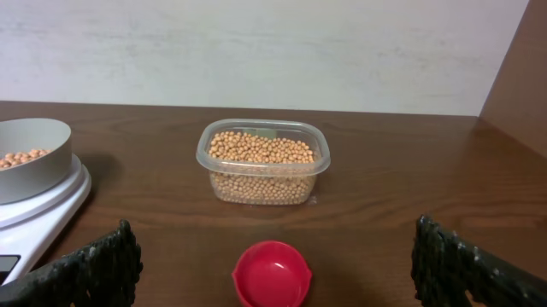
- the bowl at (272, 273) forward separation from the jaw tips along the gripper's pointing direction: 11 cm
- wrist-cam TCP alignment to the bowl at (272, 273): 0 cm right, then 13 cm down
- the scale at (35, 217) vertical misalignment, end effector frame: 11 cm down
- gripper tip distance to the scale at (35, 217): 31 cm
